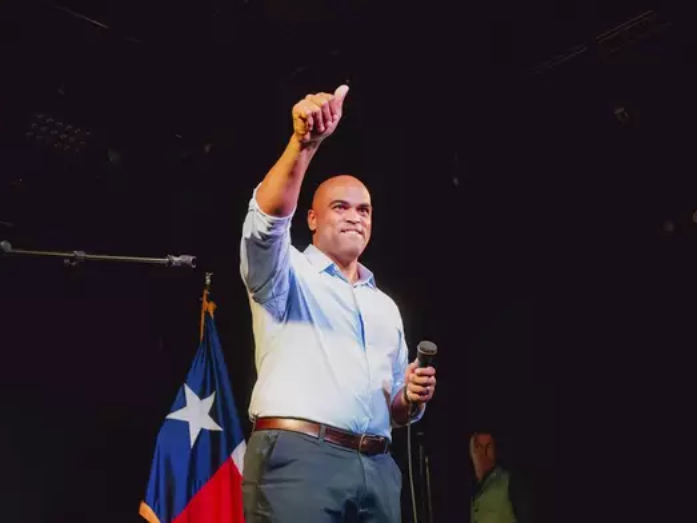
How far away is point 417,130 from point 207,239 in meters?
1.56

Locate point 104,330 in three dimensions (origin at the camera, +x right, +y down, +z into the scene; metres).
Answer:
(-1.46, 0.41, 4.41)

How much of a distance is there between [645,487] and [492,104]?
2636 millimetres

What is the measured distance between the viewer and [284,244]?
219 centimetres

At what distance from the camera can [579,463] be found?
5131mm

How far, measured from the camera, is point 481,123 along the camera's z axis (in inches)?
183

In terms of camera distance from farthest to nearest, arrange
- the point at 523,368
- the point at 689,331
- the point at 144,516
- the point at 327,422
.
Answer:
1. the point at 523,368
2. the point at 689,331
3. the point at 144,516
4. the point at 327,422

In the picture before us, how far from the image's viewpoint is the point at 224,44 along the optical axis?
4226 mm

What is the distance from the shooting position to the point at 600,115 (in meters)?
4.33

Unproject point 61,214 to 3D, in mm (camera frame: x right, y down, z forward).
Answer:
(-1677, -277, 4302)

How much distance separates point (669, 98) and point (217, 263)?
290cm

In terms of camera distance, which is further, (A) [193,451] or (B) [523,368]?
(B) [523,368]

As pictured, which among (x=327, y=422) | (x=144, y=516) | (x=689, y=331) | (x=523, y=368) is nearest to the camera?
(x=327, y=422)

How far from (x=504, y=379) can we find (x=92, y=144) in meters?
3.37

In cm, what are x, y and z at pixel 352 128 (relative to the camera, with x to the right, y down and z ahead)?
(3, -86, 476)

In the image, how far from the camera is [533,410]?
214 inches

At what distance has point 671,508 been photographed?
4.60m

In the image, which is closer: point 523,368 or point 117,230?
point 117,230

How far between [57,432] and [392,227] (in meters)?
2.55

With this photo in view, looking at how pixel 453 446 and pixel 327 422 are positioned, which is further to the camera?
pixel 453 446

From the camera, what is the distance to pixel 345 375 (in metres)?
2.33

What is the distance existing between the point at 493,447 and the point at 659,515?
123 cm

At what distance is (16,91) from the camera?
3907mm
